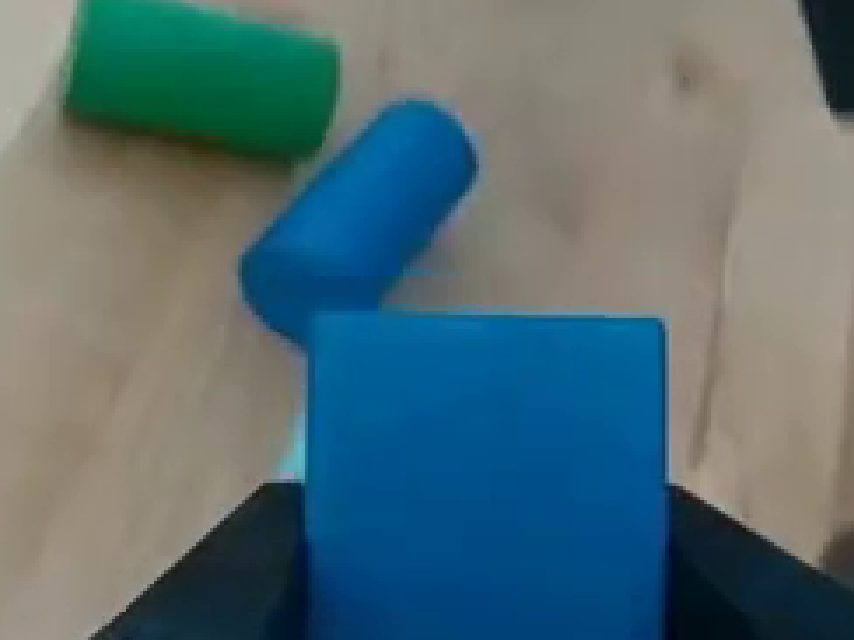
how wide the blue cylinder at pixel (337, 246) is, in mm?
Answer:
29 mm
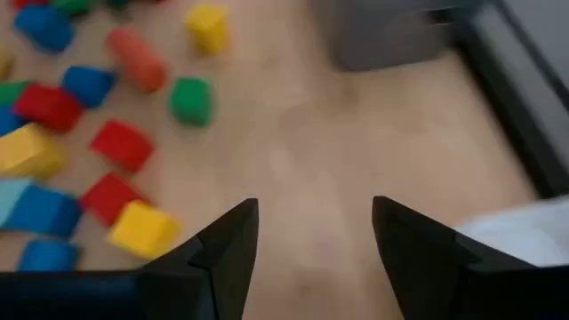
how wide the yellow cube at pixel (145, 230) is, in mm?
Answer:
40 mm
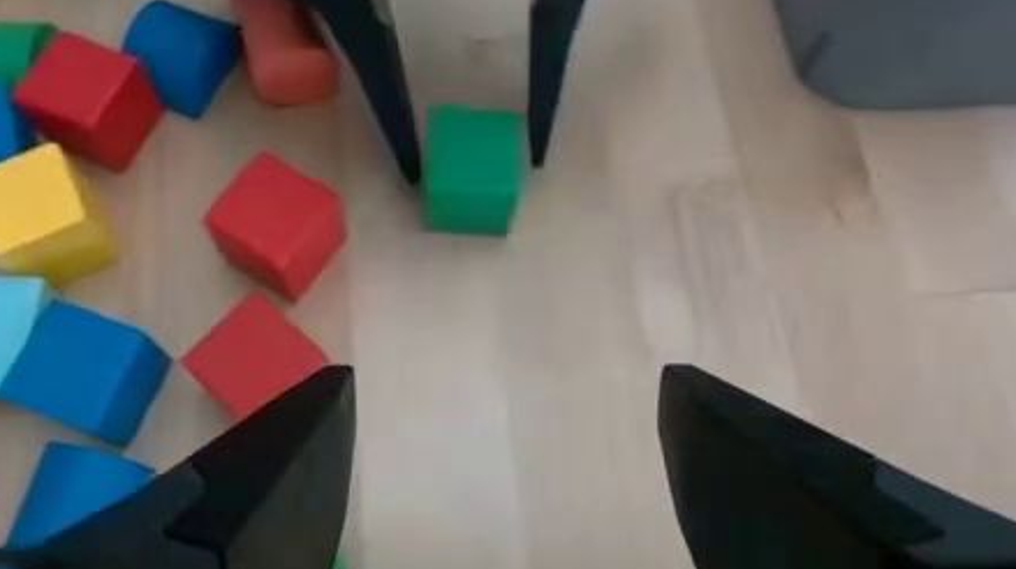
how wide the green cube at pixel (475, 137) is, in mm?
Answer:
31 mm
